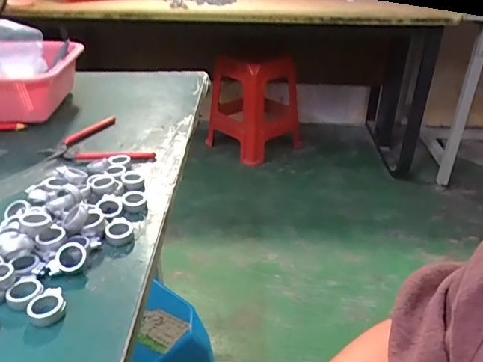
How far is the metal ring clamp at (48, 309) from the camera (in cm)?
33.4
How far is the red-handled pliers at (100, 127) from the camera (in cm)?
56.7
